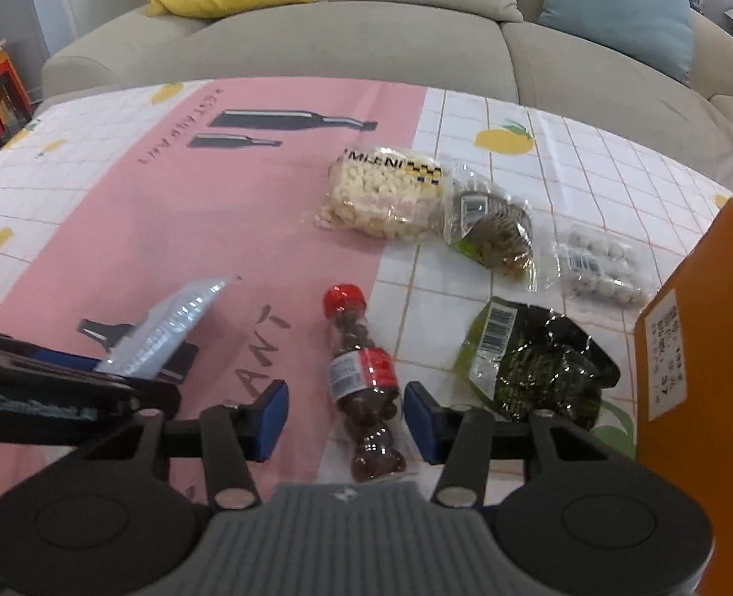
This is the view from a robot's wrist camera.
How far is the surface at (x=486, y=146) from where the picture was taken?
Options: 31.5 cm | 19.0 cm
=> 31.5 cm
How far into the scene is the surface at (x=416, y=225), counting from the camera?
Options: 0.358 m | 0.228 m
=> 0.228 m
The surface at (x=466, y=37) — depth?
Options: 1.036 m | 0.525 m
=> 0.525 m
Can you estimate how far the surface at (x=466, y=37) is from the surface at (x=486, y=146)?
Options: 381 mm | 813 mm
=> 381 mm
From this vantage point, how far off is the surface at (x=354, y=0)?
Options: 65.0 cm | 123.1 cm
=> 65.0 cm
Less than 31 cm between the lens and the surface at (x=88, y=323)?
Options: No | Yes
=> Yes
